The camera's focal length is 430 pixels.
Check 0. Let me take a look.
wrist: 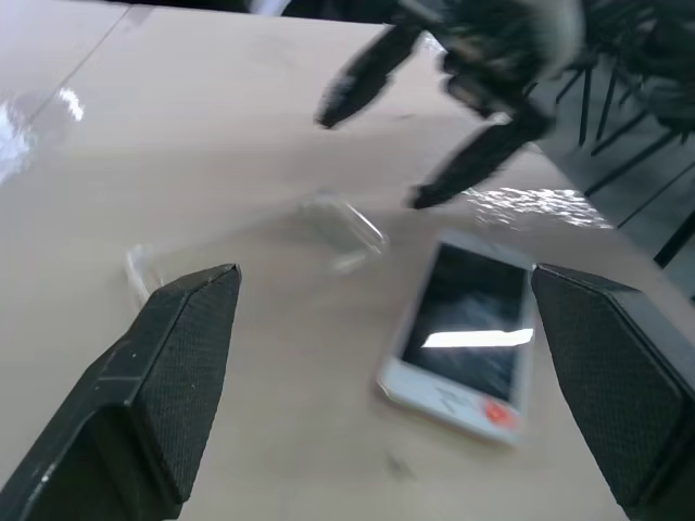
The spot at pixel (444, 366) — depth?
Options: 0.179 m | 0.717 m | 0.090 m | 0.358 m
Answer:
0.179 m
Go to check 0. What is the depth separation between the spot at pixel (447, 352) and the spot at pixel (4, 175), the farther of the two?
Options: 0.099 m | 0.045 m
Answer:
0.045 m
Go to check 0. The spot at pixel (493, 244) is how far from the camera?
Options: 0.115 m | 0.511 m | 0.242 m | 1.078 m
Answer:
0.242 m
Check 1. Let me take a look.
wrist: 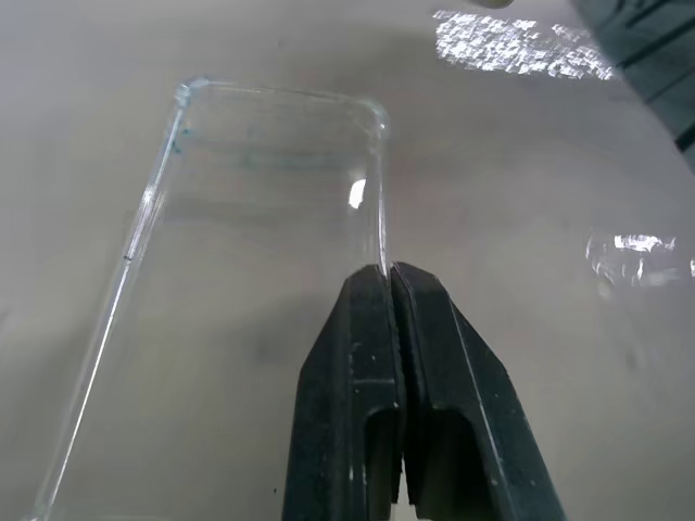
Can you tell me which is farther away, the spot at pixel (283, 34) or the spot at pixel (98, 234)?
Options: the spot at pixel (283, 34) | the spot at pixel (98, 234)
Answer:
the spot at pixel (283, 34)
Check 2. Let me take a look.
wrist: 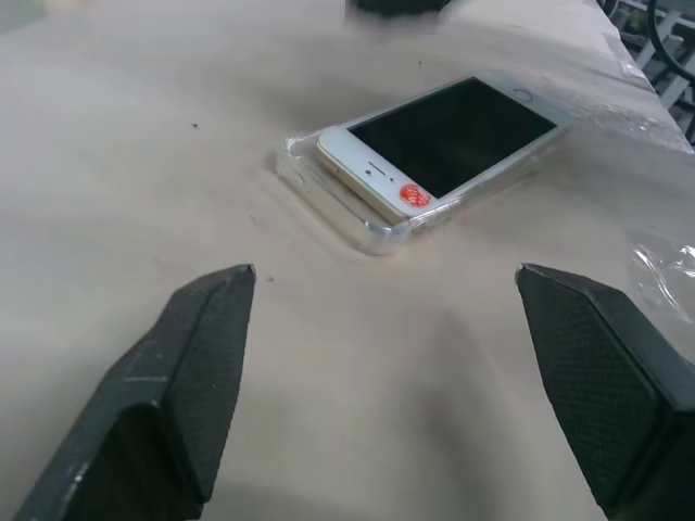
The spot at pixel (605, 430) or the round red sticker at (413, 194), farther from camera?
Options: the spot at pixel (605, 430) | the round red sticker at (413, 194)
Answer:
the round red sticker at (413, 194)
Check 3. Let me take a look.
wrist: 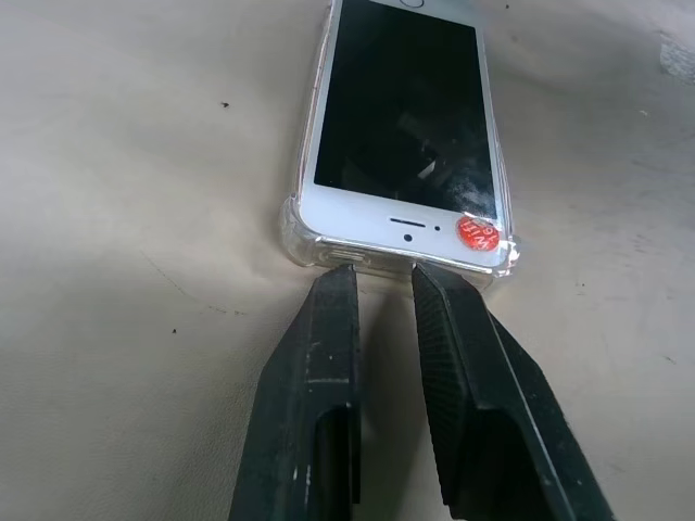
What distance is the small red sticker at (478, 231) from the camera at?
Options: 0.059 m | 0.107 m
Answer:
0.107 m
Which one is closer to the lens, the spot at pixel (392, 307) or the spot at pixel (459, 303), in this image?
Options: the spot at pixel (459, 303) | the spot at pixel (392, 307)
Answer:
the spot at pixel (459, 303)
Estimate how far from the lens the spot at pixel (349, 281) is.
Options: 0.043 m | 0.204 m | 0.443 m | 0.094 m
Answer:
0.094 m
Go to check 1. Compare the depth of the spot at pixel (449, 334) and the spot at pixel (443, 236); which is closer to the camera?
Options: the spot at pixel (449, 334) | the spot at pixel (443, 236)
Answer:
the spot at pixel (449, 334)
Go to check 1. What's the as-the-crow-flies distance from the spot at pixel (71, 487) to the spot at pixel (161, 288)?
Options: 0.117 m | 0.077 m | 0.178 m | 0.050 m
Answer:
0.050 m
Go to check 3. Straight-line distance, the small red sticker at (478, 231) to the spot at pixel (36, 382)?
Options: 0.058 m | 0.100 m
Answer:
0.100 m
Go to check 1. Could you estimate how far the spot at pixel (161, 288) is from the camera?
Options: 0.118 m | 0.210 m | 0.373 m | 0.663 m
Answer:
0.118 m
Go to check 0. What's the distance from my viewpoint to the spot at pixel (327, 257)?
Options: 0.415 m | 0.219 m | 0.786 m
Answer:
0.219 m
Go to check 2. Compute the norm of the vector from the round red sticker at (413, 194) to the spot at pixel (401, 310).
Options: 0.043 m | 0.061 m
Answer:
0.043 m
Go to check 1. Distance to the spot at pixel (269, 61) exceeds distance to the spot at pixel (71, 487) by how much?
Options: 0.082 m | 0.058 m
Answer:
0.082 m
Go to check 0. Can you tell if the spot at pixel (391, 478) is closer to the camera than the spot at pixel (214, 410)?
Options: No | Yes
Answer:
No
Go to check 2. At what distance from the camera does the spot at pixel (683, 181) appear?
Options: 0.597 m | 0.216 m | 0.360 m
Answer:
0.216 m
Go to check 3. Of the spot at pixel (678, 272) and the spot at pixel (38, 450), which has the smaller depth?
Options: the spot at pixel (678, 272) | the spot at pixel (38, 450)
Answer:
the spot at pixel (38, 450)
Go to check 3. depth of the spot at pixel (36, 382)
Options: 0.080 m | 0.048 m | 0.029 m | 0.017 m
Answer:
0.080 m
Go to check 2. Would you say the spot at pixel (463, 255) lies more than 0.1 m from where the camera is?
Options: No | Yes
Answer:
Yes
